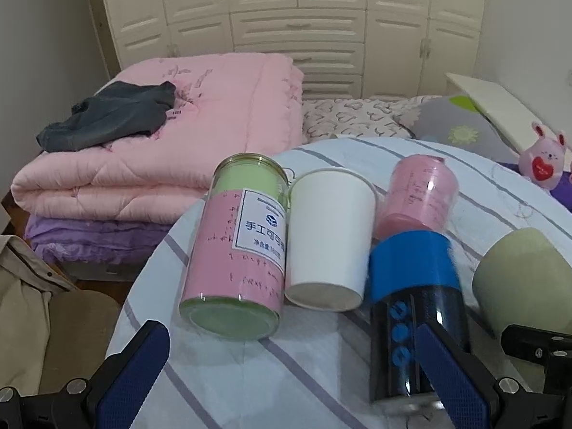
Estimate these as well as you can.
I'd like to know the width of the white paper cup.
0.057 metres
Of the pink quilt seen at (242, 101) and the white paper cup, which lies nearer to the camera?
the white paper cup
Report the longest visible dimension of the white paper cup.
0.102 metres
